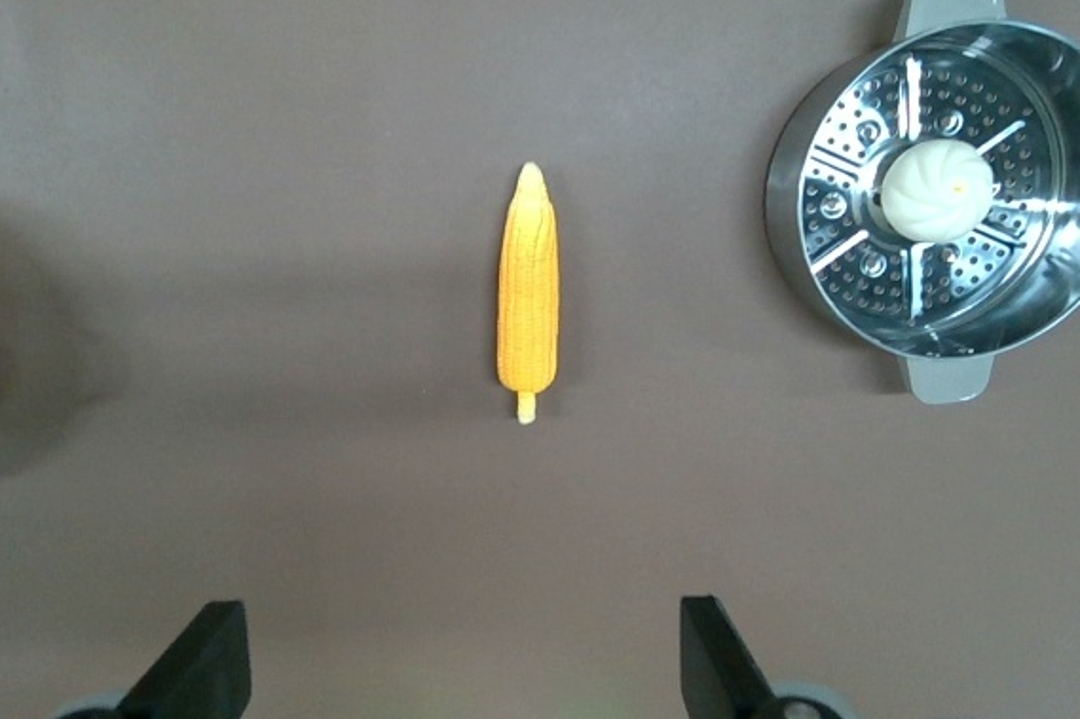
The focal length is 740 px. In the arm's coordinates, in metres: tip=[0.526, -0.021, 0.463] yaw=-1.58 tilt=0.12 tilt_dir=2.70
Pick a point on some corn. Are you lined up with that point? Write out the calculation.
Corn: at (528, 300)
Going straight down, the gripper lands at: (523, 299)
Error right in the picture ≈ 0.004 m
Error up in the picture ≈ -0.001 m
Picture right, in the arm's axes = (cos(yaw), sin(yaw)) = (cos(-1.58), sin(-1.58)) = (-0.009, -1.000)
Picture up, in the arm's axes = (-sin(yaw), cos(yaw)) = (1.000, -0.009)
Move = error right · picture right + error up · picture up = 0.004 · (-0.009, -1.000) + (-0.001) · (1.000, -0.009) = (-0.001, -0.004) m
Target = tip + move = (0.526, -0.021) + (-0.001, -0.004) = (0.525, -0.025) m
Distance to move = √((-0.001)² + (-0.004)²) = 0.004 m
Lined up (within 0.02 m)? 0.004 < 0.02, so yes
